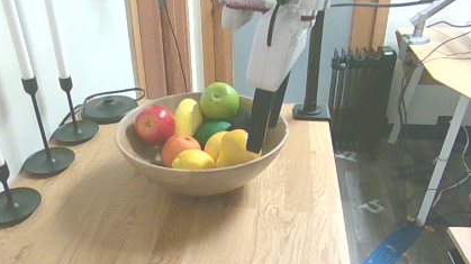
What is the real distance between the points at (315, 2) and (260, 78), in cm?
10.6
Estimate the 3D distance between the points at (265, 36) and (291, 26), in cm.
2.8
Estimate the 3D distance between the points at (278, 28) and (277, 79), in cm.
5.2
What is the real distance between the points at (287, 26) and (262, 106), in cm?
10.9
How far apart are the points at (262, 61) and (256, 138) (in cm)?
12.3
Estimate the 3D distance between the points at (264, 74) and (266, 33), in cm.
4.3
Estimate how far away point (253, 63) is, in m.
0.468
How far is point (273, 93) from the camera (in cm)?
51.7
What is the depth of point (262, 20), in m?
0.456
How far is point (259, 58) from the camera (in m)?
0.464
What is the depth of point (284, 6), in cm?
46.9
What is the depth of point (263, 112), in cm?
53.2
